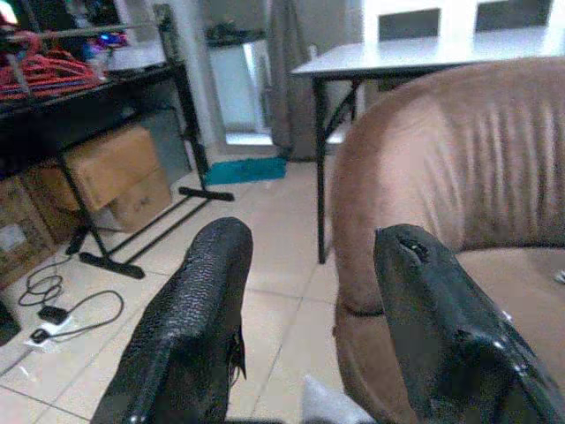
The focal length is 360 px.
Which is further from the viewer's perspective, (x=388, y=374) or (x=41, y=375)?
(x=41, y=375)

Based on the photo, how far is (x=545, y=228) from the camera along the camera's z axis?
2.369 ft

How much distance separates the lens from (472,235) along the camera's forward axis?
74.2cm

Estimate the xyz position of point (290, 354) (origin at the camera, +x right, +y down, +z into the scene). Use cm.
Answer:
(1.1, 40.0, 100.7)

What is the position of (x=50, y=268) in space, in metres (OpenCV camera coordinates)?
(-0.969, 0.234, 1.471)

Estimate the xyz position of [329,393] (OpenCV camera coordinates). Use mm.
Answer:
(65, 278, 549)

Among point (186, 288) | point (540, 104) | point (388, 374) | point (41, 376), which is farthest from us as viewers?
point (41, 376)

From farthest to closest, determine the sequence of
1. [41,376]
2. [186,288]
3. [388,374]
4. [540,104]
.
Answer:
1. [41,376]
2. [540,104]
3. [388,374]
4. [186,288]

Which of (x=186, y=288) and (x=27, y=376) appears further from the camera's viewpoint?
(x=27, y=376)

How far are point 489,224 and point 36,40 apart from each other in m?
1.341

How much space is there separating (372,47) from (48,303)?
146.5 centimetres

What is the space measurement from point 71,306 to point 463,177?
1304 millimetres

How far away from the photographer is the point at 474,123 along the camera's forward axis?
705 millimetres

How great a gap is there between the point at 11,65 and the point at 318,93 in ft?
3.016

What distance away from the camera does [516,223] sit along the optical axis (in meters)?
0.726

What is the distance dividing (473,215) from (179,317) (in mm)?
773

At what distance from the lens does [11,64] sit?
1060mm

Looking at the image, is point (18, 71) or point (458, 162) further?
point (18, 71)

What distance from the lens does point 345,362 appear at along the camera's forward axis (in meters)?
0.608

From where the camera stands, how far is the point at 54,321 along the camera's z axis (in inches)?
45.27

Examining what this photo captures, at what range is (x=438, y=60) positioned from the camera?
0.906 metres

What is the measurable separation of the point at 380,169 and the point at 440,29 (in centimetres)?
102.6

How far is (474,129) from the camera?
2.312 ft
